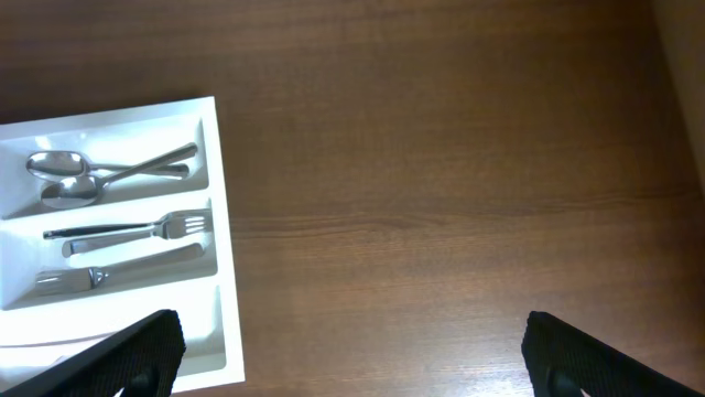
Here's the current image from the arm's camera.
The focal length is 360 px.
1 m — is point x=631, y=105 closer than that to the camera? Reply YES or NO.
YES
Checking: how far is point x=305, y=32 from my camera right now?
0.523 m
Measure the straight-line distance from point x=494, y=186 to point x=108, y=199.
0.514 m
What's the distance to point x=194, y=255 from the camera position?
0.450 m
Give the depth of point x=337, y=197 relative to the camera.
0.478 m
